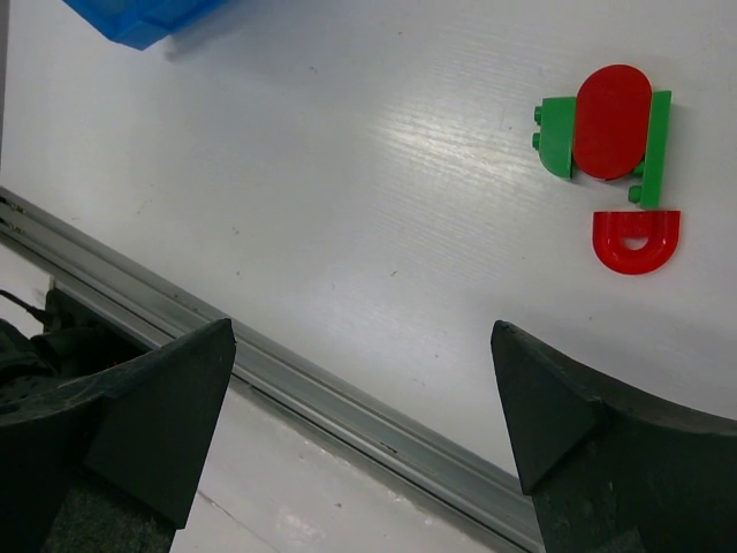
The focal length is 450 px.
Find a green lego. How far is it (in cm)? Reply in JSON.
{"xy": [556, 114], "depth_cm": 26.7}
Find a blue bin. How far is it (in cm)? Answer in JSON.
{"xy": [136, 23], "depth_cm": 37.1}
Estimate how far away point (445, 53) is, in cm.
32.1
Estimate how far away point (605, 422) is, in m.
0.074
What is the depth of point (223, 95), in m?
0.408
